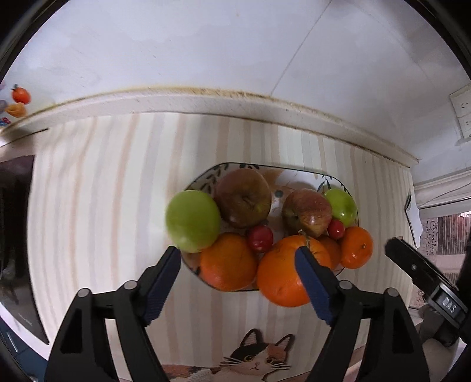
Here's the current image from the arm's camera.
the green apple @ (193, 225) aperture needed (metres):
0.053
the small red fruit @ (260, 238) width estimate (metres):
0.028
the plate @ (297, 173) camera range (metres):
0.243
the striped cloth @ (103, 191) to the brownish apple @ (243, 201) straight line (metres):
0.198
